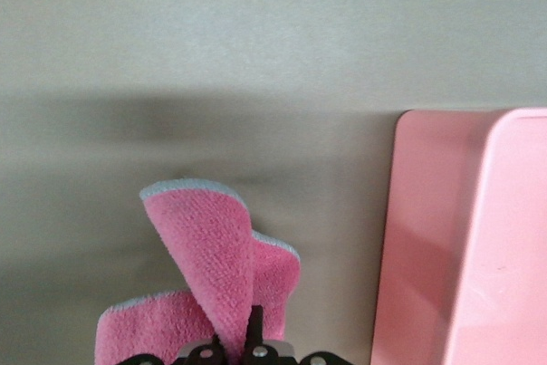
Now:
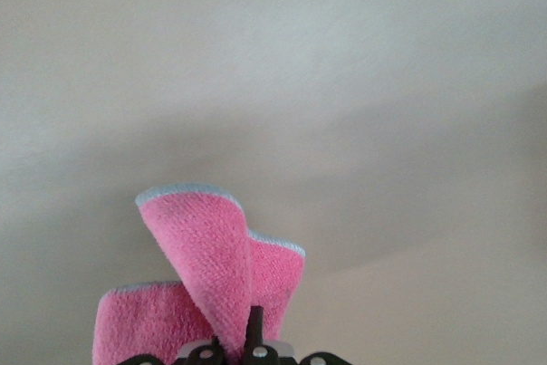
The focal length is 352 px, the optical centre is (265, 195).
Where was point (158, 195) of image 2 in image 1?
moved
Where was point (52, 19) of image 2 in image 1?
out of view
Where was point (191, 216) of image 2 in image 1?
moved
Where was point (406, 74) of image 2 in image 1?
[6, 32]
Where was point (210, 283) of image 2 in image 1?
moved
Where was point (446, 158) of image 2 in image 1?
[80, 184]
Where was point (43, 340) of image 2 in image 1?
out of view
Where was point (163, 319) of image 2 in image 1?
moved
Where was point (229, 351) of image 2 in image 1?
on the gripper
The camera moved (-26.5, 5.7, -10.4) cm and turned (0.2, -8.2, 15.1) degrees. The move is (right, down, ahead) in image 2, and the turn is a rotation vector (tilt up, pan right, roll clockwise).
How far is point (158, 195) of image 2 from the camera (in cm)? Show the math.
Same point in image 1: it moved, so can't triangulate
Estimated depth ≈ 16.2 cm
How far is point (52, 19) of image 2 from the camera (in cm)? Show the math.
Same point in image 1: out of view, so can't triangulate
Estimated depth ≈ 28.8 cm
